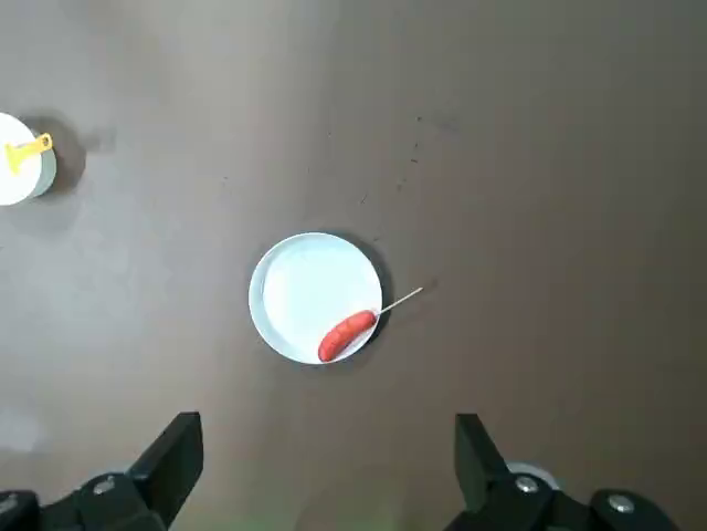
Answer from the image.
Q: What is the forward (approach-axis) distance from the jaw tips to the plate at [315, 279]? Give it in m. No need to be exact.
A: Roughly 0.44 m.
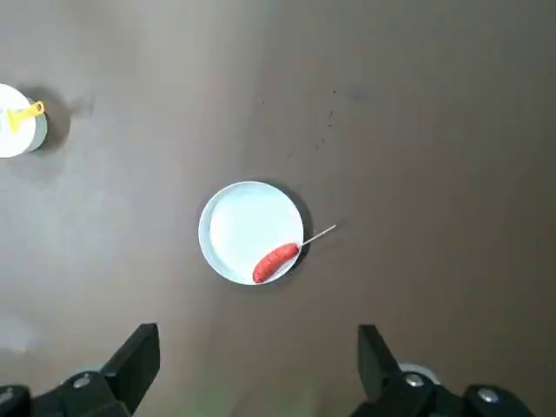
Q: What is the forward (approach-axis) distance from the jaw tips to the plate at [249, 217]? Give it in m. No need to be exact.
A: Roughly 0.44 m.
